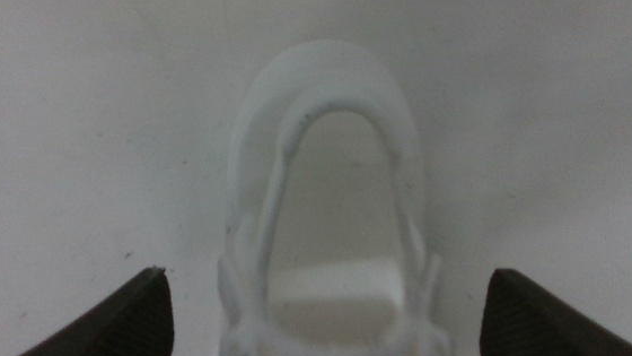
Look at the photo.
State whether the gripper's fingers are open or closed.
Open

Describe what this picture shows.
A blurry white object with a rounded end, resembling the toe of a shoe, lies on a pale surface between two dark gripper fingertips.

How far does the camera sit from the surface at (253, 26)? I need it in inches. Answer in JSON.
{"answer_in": 5.5}

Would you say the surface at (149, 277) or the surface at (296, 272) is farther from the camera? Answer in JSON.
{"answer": "surface at (296, 272)"}

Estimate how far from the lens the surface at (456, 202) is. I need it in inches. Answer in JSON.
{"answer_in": 5.8}

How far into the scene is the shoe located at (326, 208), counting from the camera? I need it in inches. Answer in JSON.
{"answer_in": 5.7}

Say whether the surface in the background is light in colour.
Yes, the background surface is a pale whitish grey.

